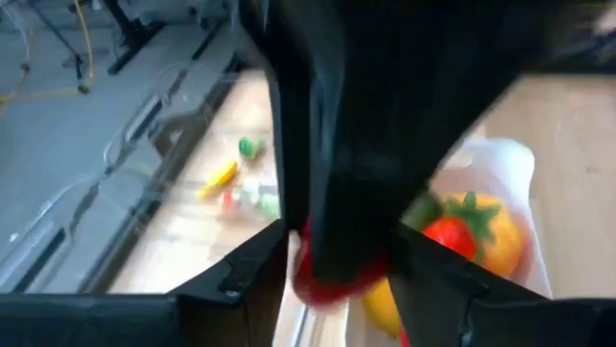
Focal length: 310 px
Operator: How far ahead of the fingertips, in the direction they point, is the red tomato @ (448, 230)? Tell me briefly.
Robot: 2.7 inches more.
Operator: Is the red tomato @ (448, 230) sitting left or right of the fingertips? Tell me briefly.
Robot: The answer is right.
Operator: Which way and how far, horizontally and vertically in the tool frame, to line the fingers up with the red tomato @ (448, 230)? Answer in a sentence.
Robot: It's 2.9 inches to the right and 1.6 inches down in the gripper's frame.
